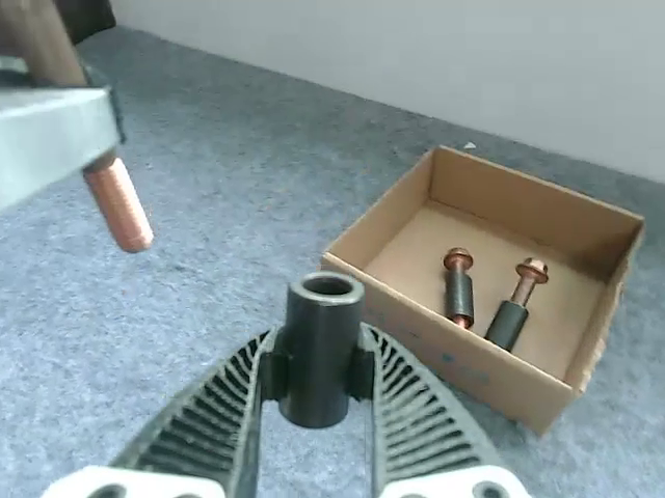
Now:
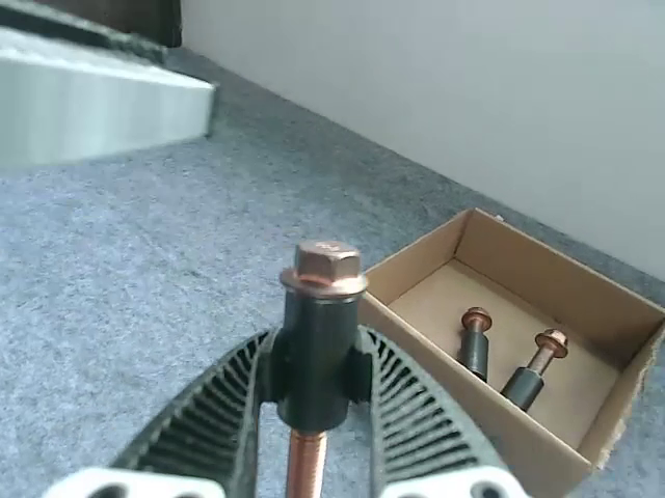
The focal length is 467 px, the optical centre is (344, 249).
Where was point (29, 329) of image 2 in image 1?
[35, 354]
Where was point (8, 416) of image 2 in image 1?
[36, 438]
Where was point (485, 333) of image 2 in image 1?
[468, 272]
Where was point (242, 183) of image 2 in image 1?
[209, 163]
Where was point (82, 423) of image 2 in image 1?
[104, 432]
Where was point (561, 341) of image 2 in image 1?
[540, 269]
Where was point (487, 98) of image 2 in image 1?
[439, 22]
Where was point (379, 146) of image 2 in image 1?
[341, 93]
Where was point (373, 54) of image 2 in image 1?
out of view
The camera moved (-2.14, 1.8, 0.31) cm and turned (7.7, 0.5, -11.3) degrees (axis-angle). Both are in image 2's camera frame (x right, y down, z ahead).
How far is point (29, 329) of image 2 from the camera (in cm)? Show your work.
Match in image 1: (35, 354)
Lens distortion: small
With the camera's turn undone = (35, 354) rotated by (-7.7, -0.5, 11.3) degrees = (-2, 356)
Parallax in x = -2 − 29 = -31 px
Pixels from centre = -2 − 344 = -346 px
Depth = (focal length × move right − pixels from centre × move ahead) / parallax = (467 × (-2.14) − (-346) × 0.31) / (-31) = (-999.38 − (-107.26)) / (-31) = -892.12 / (-31) = 28.8 cm
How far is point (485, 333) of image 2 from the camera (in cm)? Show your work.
Match in image 1: (468, 272)
Lens distortion: small
With the camera's turn undone = (468, 272) rotated by (-7.7, -0.5, 11.3) degrees = (453, 359)
Parallax in x = 453 − 485 = -32 px
Pixels from centre = 453 − 344 = 109 px
Depth = (focal length × move right − pixels from centre × move ahead) / parallax = (467 × (-2.14) − 109 × 0.31) / (-32) = (-999.38 − 33.79) / (-32) = -1033.17 / (-32) = 32.3 cm
